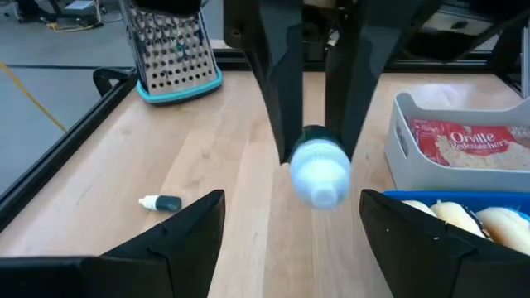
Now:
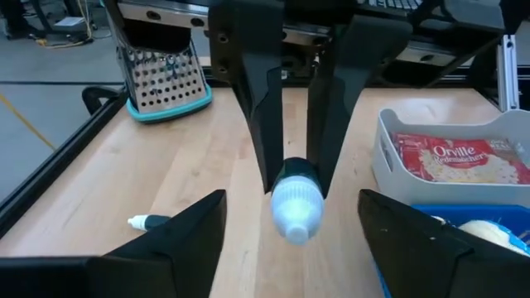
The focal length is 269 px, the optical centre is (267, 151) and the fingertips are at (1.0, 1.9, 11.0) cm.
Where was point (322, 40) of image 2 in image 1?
[345, 2]
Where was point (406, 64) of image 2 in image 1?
[431, 39]
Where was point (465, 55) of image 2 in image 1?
[503, 22]
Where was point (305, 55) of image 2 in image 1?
[326, 22]
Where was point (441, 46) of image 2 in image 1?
[477, 12]
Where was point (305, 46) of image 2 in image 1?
[327, 10]
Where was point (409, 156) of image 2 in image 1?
[425, 142]
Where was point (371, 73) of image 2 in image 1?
[400, 36]
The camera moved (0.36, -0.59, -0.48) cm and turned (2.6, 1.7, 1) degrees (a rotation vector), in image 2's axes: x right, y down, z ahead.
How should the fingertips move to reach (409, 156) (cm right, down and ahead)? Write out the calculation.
In image 1: (425, 142)
Lens distortion: small
Without the rotation = (425, 142) rotated by (-2.6, -1.7, -1) degrees = (414, 152)
Shift in x = 414 - 409 = 5 px, too small to triangulate
Depth by eye ~ 31.9 cm
Right of the camera ~ 17.0 cm
Down from the camera ~ 0.6 cm
Offset = (right, down, depth) - fingertips = (17.0, 0.6, 31.9) - (1.0, 1.9, 11.0) = (16.0, -1.3, 20.9) cm
Between the fingers? no
